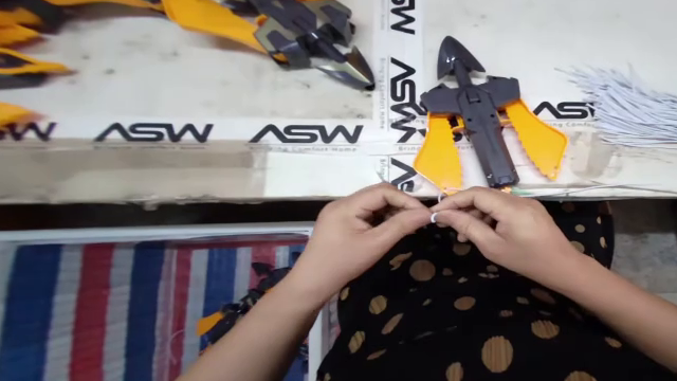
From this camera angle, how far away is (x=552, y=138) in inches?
11.18

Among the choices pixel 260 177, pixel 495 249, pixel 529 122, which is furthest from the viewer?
pixel 260 177

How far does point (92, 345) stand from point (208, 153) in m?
1.048

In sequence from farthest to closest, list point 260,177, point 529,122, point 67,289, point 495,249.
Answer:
point 67,289, point 260,177, point 529,122, point 495,249

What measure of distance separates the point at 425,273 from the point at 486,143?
0.911ft

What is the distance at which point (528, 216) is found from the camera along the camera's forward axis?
0.212 m

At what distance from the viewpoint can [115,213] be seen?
1609 millimetres

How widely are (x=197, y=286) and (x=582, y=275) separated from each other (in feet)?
4.436

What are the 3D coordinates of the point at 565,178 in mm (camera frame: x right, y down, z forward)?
(222, -21, 290)

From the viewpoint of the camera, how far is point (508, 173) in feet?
0.934

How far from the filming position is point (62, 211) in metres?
1.589

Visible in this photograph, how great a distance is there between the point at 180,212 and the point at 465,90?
1372 mm

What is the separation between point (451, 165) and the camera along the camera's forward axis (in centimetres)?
32.0

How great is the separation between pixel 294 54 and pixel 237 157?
147mm

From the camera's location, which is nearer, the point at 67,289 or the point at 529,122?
the point at 529,122

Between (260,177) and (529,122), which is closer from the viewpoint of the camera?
(529,122)

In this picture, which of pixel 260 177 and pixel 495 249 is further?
pixel 260 177

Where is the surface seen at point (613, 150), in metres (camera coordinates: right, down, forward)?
(0.276, -0.062, 0.278)

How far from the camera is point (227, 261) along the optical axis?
4.330 ft

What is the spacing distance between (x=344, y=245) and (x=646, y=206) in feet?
3.947

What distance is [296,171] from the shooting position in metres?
0.401

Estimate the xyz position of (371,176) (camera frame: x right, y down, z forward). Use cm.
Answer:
(3.4, -1.9, 36.7)

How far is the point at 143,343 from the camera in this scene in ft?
4.269
